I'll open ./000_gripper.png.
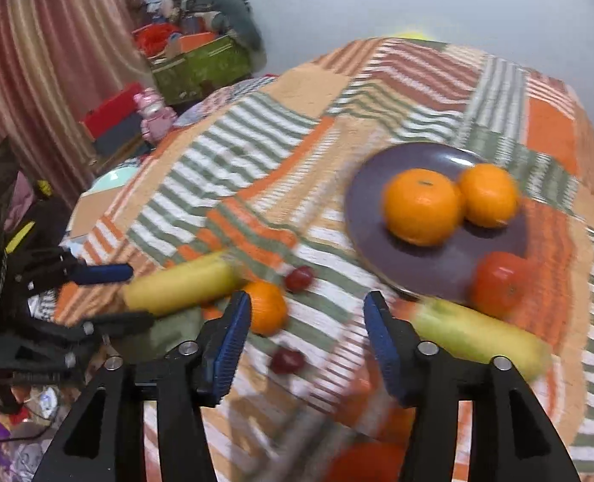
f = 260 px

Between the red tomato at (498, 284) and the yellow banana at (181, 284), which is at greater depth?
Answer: the yellow banana
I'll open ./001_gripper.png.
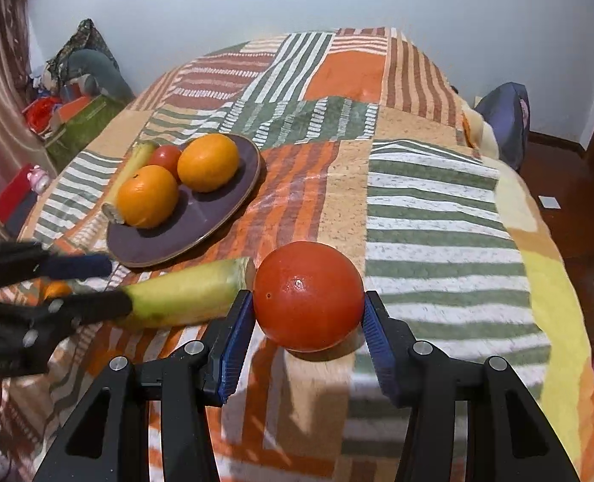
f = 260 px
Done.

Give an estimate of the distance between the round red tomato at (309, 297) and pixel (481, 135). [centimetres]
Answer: approximately 39.5 cm
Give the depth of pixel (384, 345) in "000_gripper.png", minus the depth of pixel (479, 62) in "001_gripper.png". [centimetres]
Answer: -75.4 cm
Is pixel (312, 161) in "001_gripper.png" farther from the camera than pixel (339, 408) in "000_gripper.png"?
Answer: yep
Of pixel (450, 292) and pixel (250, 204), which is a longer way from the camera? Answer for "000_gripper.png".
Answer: pixel (250, 204)
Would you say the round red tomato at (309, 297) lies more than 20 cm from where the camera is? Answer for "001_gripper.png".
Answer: nope
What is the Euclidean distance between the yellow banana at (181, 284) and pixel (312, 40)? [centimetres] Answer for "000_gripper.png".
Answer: approximately 142.1 cm
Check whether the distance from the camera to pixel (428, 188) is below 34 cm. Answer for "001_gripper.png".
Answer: yep
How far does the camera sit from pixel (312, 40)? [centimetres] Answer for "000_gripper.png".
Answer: approximately 109.0 cm
